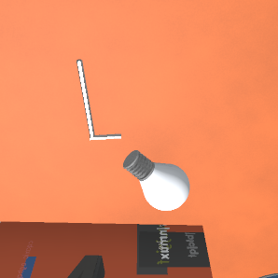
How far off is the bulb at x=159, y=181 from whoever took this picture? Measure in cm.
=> 21.7 centimetres
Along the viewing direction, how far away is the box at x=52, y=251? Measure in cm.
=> 24.4 centimetres
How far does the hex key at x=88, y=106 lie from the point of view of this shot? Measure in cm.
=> 21.5 centimetres
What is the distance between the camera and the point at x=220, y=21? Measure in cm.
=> 18.9 centimetres
